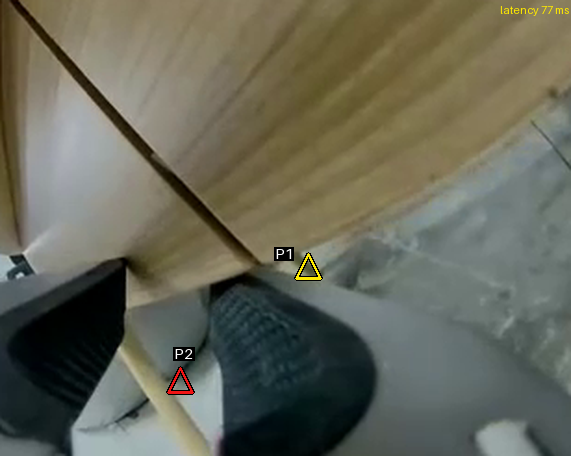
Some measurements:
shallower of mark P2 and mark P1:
Mark P1.
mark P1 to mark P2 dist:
460 mm.
